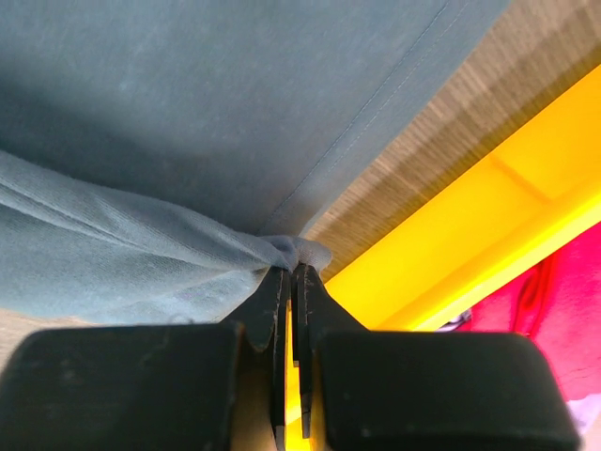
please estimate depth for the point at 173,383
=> Roughly 3.1cm.
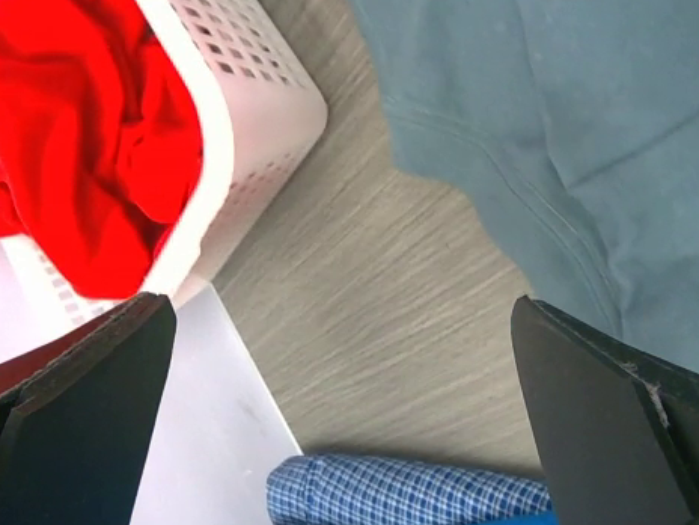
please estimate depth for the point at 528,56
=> Roughly 23.5cm.
